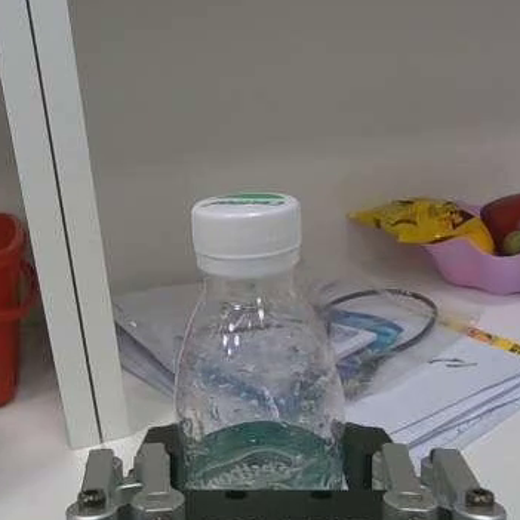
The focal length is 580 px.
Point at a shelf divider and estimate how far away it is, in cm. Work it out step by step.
Location: (58, 197)
Opposite edges: (23, 199), (94, 185)
Size in the image = sqrt((94 - 23)^2 + (199 - 185)^2) = 72 px
Physical size ≈ 3.7 cm
Distance from the camera = focal length * physical size / size in the image = 580 * 3.7 / 72 = 29.8 cm
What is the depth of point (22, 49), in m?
0.275
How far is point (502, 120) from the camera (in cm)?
67.3
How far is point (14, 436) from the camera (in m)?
0.375
